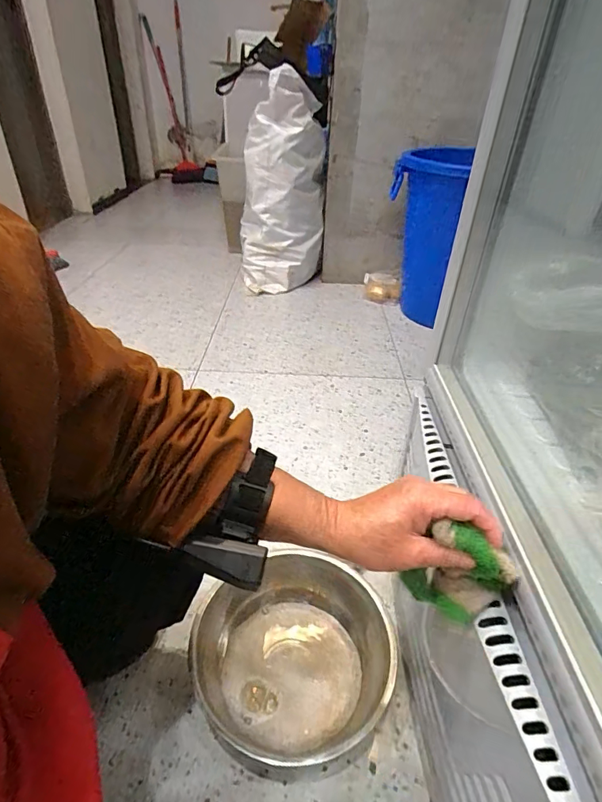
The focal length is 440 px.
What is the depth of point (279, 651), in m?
0.535
